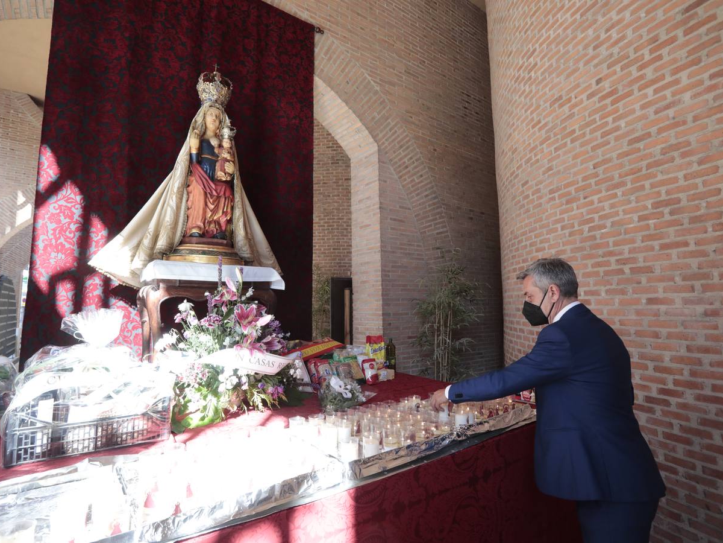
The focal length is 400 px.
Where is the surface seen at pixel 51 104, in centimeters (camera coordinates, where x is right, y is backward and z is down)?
(-272, -348, -147)

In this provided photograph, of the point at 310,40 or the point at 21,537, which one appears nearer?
the point at 21,537

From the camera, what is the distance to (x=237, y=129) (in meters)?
4.52

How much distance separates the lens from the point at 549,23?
380cm

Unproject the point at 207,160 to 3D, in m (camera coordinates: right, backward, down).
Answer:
(-1.28, -3.29, -0.92)

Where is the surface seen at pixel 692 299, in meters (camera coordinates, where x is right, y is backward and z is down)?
(2.13, -2.57, 0.18)

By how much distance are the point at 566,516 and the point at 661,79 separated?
287 centimetres

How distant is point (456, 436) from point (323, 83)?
5.11 metres

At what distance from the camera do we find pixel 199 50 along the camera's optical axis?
4360 mm

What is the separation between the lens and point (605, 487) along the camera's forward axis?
5.08 feet

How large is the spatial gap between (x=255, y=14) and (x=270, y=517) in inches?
211

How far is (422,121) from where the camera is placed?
6.30 meters

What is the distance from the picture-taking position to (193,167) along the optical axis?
3.22m

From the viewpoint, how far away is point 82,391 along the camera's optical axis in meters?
1.74

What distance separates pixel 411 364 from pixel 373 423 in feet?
13.9

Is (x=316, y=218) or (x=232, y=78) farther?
(x=316, y=218)

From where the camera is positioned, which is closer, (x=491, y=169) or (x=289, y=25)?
(x=289, y=25)

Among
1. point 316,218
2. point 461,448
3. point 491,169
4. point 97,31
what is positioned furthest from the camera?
point 316,218

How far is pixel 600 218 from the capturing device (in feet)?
10.5

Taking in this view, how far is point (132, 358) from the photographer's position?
7.00 ft

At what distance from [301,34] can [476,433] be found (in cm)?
519

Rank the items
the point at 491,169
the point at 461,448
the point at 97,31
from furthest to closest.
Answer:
the point at 491,169 > the point at 97,31 > the point at 461,448

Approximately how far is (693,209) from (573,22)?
2007 millimetres
